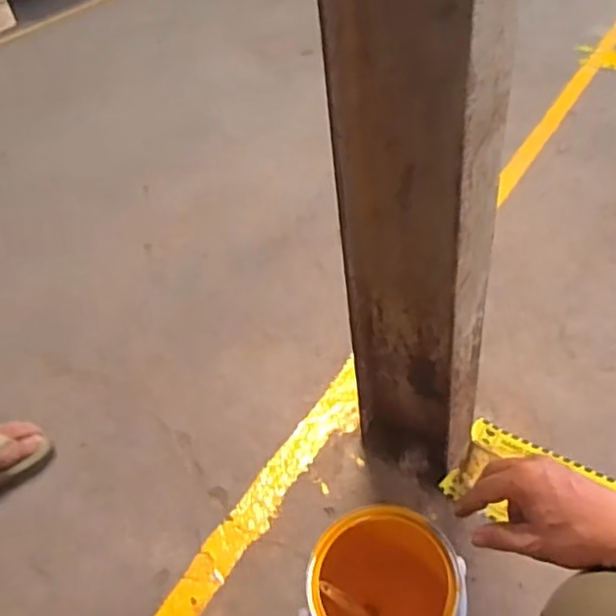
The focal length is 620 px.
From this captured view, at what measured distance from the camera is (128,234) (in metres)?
1.46

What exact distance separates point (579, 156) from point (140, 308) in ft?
3.50

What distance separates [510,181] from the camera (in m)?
1.37

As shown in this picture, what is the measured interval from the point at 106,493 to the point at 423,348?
0.54m

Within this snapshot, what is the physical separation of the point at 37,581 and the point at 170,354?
16.22 inches

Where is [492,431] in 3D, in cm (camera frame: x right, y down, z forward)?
(28.7, 19.1, 96.7)

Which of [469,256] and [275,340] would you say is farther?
[275,340]

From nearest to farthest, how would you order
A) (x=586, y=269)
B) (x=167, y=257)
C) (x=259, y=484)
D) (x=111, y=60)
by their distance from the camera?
(x=259, y=484), (x=586, y=269), (x=167, y=257), (x=111, y=60)

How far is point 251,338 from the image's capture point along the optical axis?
118.0cm

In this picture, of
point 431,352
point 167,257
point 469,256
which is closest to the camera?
point 469,256

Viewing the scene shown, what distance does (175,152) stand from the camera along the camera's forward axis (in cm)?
175.9

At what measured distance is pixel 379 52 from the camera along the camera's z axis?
55.0 cm

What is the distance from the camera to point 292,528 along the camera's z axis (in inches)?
35.26

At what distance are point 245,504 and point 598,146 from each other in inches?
46.73

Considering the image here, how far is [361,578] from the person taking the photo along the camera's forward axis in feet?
2.54

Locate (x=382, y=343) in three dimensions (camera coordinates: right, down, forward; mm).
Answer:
(103, 48, 858)

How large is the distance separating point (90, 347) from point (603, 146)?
1.26 m

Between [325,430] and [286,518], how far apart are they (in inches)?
5.97

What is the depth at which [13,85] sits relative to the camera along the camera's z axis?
1921 millimetres

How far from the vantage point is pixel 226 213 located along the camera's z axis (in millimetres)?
1481

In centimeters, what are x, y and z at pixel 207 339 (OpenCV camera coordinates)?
(-18.7, 5.8, 118.8)

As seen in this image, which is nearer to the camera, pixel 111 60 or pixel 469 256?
pixel 469 256

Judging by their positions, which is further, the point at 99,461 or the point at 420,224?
the point at 99,461
